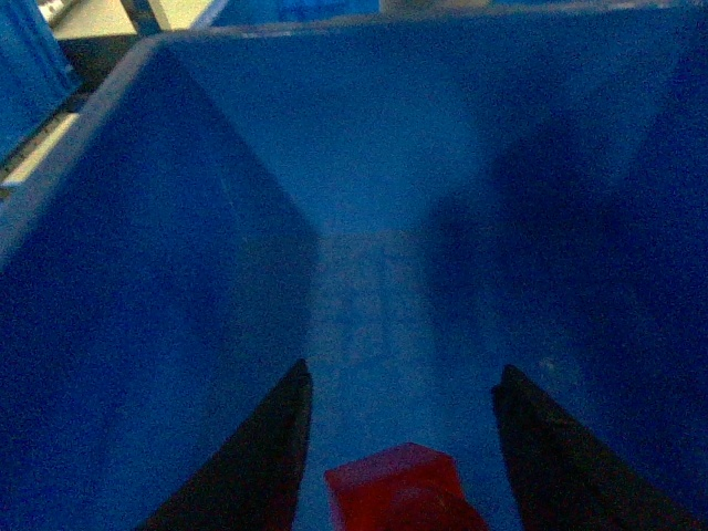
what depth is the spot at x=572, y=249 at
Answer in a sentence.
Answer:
The depth of the spot at x=572, y=249 is 0.360 metres.
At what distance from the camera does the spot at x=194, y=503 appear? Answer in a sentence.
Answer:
Relative to the camera, the spot at x=194, y=503 sits at a depth of 0.062 metres.
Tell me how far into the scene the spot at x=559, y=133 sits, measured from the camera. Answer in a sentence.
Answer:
Seen from the camera, the spot at x=559, y=133 lies at a depth of 0.320 metres.
